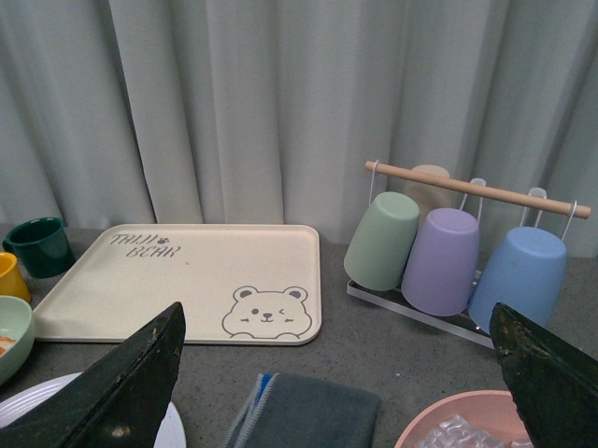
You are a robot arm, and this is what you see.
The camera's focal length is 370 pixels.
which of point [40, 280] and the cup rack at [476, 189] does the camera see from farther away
point [40, 280]
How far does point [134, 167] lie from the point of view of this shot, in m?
around 0.613 m
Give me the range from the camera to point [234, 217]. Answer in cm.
around 66.1 cm
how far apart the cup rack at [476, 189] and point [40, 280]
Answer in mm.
around 631 mm
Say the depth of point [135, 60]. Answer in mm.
around 501 mm
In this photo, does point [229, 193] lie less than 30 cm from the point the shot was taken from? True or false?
false
